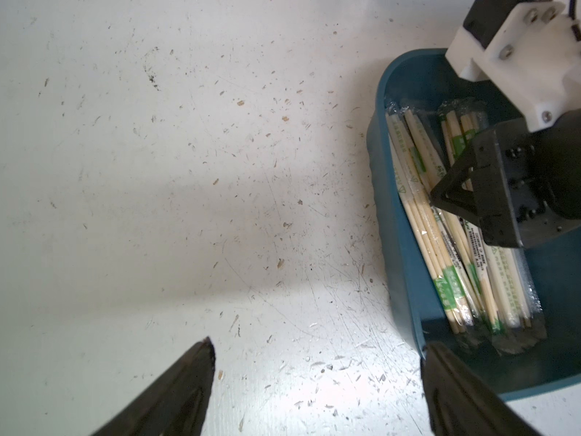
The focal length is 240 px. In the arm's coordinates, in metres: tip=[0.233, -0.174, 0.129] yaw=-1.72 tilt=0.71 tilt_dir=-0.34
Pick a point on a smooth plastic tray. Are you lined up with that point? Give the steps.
Smooth plastic tray: pixel (568, 264)
Where the gripper would land if lowered straight down: (297, 312)
Gap right in the picture: about 0.224 m
Gap up in the picture: about 0.037 m
Picture right, in the arm's axes = (cos(yaw), sin(yaw)) = (cos(-1.72), sin(-1.72)) = (-0.149, -0.989)
Picture up, in the arm's axes = (-sin(yaw), cos(yaw)) = (0.989, -0.149)
Move = gap right * picture right + gap up * picture up = 0.224 * (-0.149, -0.989) + 0.037 * (0.989, -0.149) = (0.003, -0.227) m
Goal = tip + move = (0.233, -0.174) + (0.003, -0.227) = (0.236, -0.401) m
Length of the move = sqrt(0.003^2 + (-0.227)^2) = 0.227 m
Lined up (within 0.02 m)? 0.227 >= 0.02, so no
